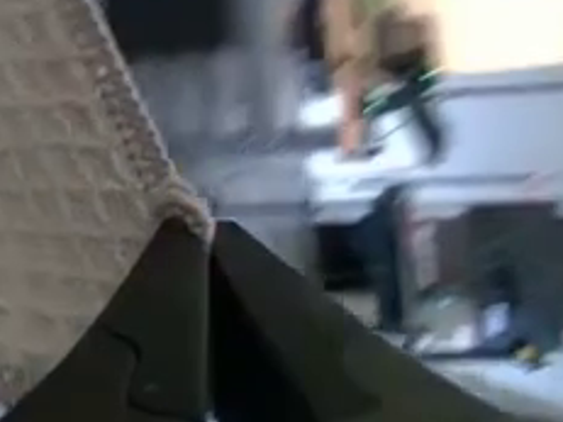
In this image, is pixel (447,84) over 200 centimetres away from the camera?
yes

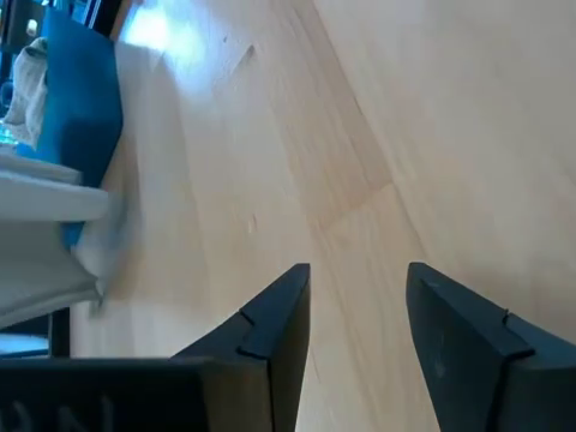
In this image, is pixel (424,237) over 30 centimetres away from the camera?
no

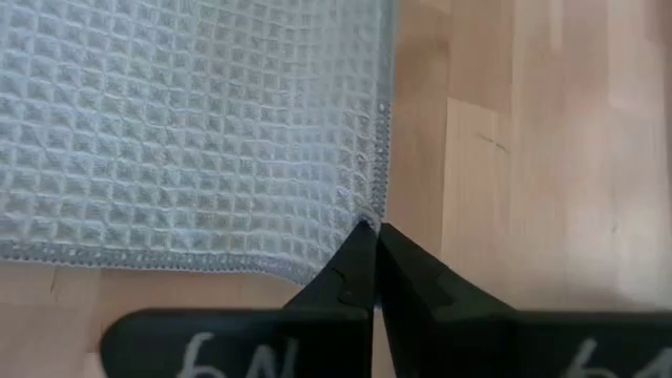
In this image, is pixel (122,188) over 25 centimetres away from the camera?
no

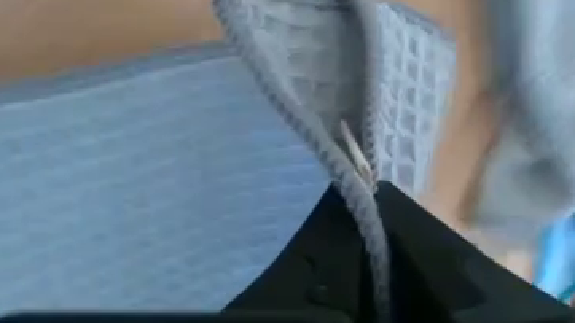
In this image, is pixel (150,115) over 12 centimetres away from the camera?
yes

